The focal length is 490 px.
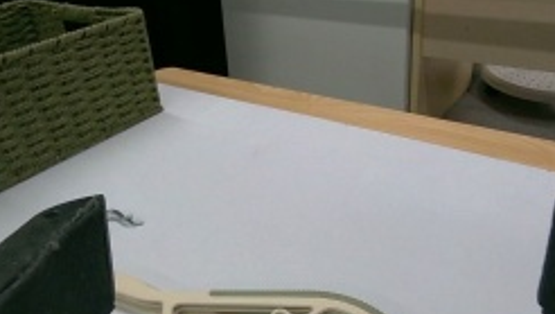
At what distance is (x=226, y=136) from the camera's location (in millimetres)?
523

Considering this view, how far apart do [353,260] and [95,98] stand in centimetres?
33.5

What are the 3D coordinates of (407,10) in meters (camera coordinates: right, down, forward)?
(0.382, -0.429, 1.462)

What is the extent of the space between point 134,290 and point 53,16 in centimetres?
47.5

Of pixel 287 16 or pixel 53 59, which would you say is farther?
pixel 287 16

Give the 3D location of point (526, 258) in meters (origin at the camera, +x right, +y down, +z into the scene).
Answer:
(0.166, 0.068, 0.320)

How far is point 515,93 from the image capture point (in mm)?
1760

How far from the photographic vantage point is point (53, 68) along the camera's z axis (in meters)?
0.480

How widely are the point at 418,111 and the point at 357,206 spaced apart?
1.321 m

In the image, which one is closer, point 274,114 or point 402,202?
point 402,202

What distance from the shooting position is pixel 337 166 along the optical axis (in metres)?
0.448

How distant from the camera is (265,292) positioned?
310 millimetres

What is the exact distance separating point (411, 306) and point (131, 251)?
8.19 inches

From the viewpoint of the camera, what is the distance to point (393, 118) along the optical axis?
561mm

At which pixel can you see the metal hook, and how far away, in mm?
[122, 217], 410 mm

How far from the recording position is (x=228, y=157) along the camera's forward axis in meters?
0.486

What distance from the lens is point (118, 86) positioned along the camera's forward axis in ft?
1.774

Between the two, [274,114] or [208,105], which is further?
[208,105]
